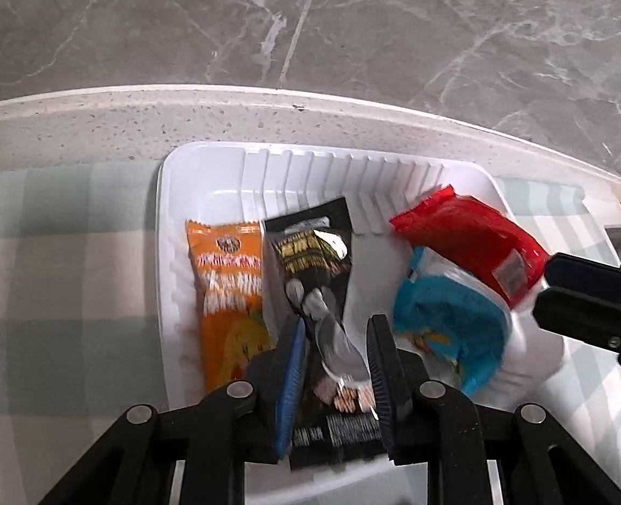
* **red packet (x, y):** <481, 241>
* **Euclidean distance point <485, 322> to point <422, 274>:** 5.2cm
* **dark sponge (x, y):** No dark sponge in this image
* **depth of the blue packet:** 19.8cm
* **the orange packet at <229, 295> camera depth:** 18.1cm
